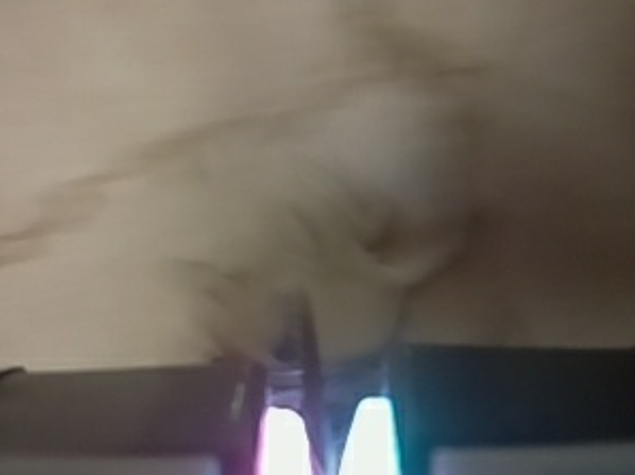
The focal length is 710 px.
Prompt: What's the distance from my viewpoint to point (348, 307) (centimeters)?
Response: 13.7 cm.

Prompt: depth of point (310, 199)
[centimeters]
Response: 13.5 cm.

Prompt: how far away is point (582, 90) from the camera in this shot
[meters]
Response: 0.129 m.

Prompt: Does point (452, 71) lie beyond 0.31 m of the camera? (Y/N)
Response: N.

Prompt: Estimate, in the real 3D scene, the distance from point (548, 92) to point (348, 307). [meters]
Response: 0.055 m.

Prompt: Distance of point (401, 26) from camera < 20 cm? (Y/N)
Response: Y.

